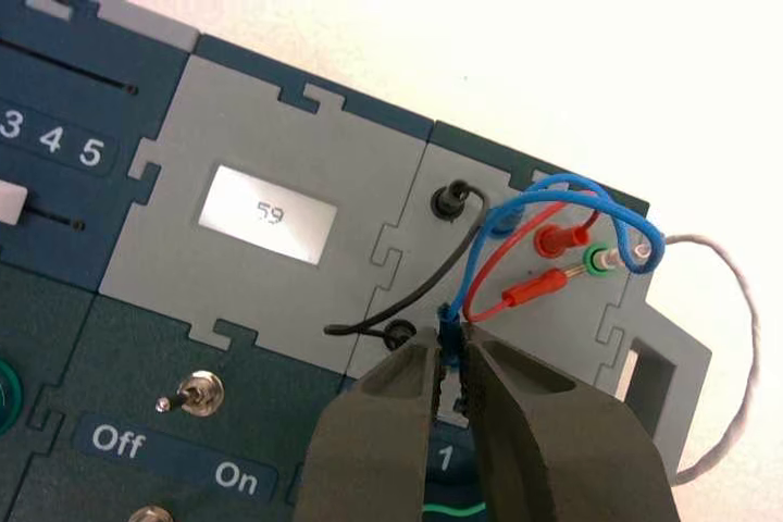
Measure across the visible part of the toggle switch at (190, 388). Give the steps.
Actual size ~ 1.4 cm
Endpoints: (190, 374), (190, 413)
Size in the image = 413 - 374 = 39 px
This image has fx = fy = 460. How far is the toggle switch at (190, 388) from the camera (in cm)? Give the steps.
Distance from the camera = focal length * actual size / size in the image = 460 * 1.4 / 39 = 16.5 cm
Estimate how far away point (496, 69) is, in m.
0.28
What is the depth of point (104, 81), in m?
0.18
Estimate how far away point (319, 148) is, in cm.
18.7
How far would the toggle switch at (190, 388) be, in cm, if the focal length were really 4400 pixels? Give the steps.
Distance from the camera = focal length * actual size / size in the image = 4400 * 1.4 / 39 = 157.9 cm
